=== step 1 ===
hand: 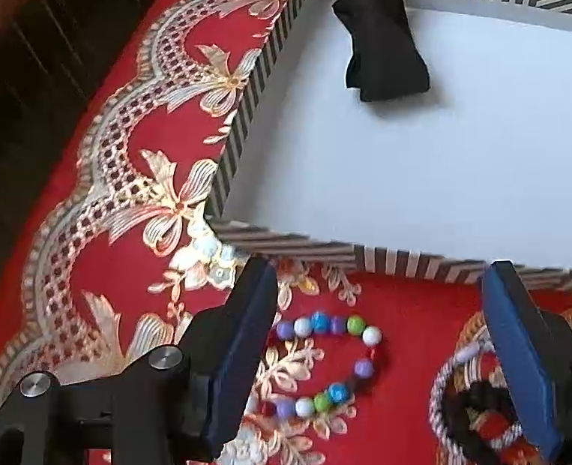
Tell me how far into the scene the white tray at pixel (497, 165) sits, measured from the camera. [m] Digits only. 0.255
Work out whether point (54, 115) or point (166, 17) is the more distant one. point (54, 115)
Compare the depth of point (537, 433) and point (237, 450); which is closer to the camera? point (537, 433)
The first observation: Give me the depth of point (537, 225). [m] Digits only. 0.235
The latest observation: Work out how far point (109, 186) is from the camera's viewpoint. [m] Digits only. 0.301
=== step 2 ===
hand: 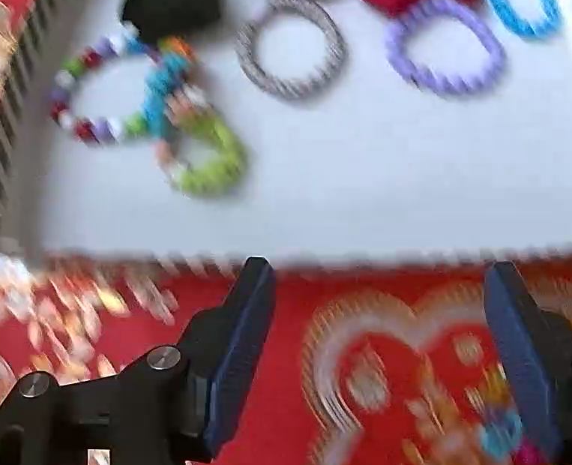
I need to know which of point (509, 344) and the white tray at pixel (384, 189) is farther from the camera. white tray at pixel (384, 189)
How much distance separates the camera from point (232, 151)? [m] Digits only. 0.200
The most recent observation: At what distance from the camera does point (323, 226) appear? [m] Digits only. 0.203
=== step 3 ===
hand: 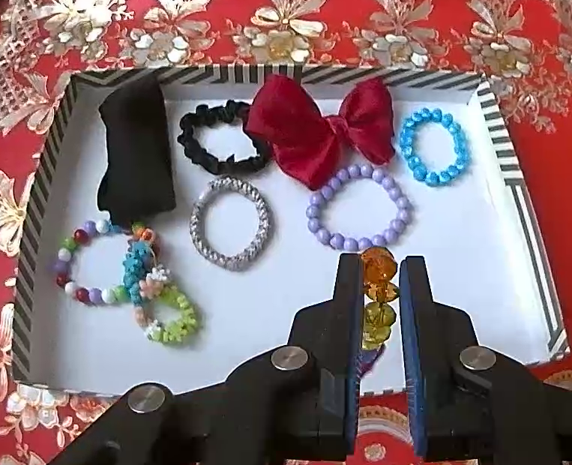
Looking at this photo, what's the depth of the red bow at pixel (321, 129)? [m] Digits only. 0.315
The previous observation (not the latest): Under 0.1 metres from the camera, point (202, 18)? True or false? False.
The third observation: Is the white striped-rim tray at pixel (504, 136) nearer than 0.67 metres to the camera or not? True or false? True.
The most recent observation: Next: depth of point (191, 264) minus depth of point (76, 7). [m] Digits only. -0.093
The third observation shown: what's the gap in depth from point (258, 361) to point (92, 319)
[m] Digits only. 0.195
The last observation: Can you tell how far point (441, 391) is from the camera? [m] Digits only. 0.074
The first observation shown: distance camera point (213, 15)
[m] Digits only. 0.361
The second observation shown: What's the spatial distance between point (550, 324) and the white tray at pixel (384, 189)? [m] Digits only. 0.132
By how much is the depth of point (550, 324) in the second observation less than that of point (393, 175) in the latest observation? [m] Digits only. 0.242
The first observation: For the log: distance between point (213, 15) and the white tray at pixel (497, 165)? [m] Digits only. 0.263
